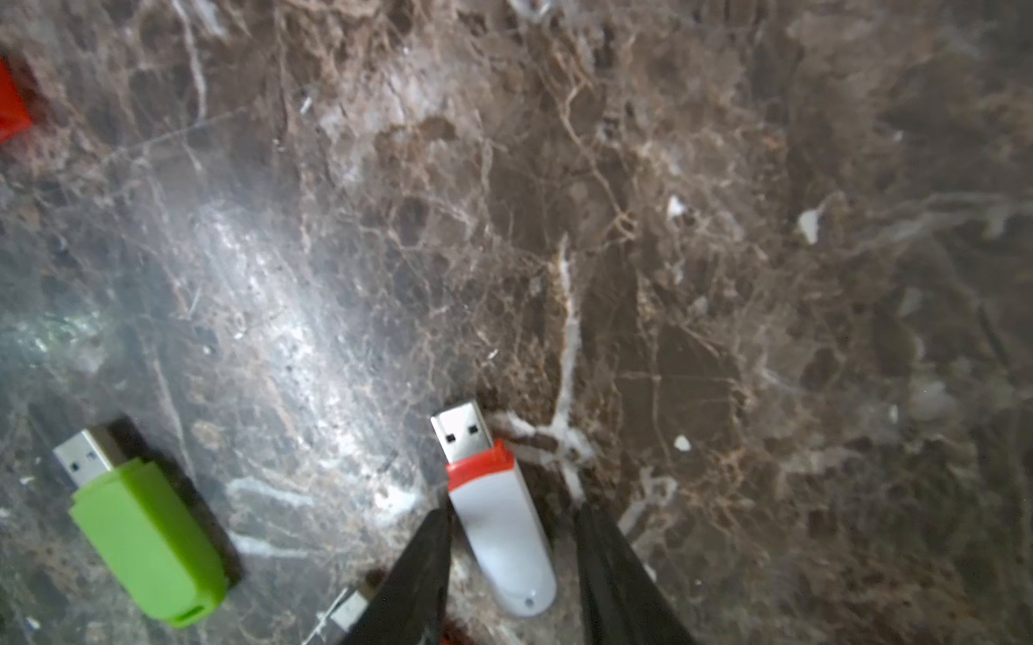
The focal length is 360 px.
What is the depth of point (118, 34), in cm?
8.2
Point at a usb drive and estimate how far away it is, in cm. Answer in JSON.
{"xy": [496, 530], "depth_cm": 9.0}
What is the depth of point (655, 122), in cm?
8.1
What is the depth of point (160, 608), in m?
0.096
